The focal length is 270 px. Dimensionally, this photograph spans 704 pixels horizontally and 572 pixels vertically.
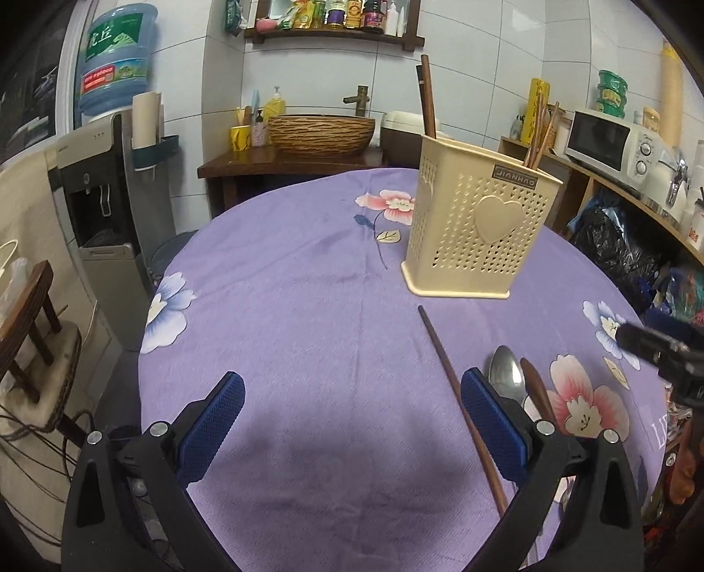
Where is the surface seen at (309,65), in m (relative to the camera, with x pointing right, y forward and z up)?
(-0.189, 0.852, 1.005)

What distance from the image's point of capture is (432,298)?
276mm

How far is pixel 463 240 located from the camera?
0.24 metres

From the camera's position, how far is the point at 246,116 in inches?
36.32

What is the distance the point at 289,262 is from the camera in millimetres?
299

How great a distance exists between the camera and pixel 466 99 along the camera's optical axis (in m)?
0.96

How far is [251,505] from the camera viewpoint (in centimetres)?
11.3

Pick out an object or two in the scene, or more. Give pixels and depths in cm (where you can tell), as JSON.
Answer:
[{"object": "water dispenser", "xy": [101, 176]}, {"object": "metal spoon", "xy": [506, 374], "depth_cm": 18.5}, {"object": "microwave", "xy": [612, 145]}, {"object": "purple flowered tablecloth", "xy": [286, 308], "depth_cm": 24.2}, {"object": "chair", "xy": [35, 308]}, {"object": "woven basin", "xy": [321, 134], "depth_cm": 71.8}]

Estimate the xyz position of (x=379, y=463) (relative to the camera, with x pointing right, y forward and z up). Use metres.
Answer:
(0.016, 0.145, -0.105)

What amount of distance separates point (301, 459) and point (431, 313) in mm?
179

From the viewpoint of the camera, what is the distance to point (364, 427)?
0.539ft

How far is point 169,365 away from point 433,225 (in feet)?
0.84

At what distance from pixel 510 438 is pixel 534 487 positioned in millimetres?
24

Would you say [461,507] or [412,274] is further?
[412,274]

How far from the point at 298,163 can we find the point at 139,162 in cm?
49.6

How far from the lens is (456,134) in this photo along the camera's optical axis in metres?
1.09

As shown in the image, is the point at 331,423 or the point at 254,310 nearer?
the point at 331,423

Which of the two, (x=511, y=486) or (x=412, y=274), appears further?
(x=412, y=274)
